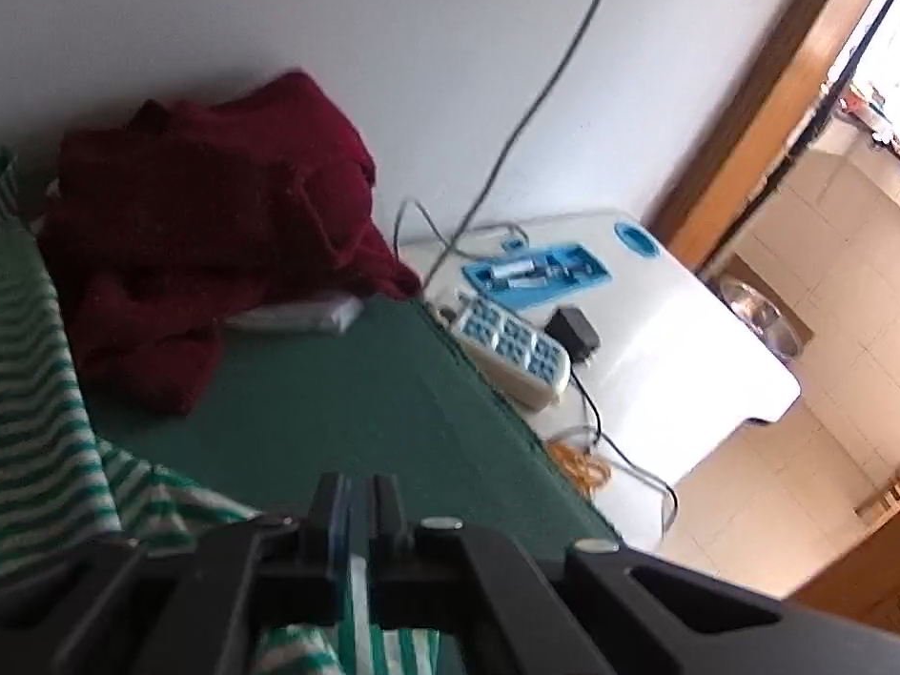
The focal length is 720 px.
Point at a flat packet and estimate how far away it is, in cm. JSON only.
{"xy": [296, 315], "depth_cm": 52.2}
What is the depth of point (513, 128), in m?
0.910
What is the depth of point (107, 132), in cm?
52.5
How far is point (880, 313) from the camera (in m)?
2.178
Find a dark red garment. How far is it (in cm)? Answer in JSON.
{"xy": [219, 216], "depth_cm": 46.7}
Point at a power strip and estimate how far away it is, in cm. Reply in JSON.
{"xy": [511, 345], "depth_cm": 79.4}
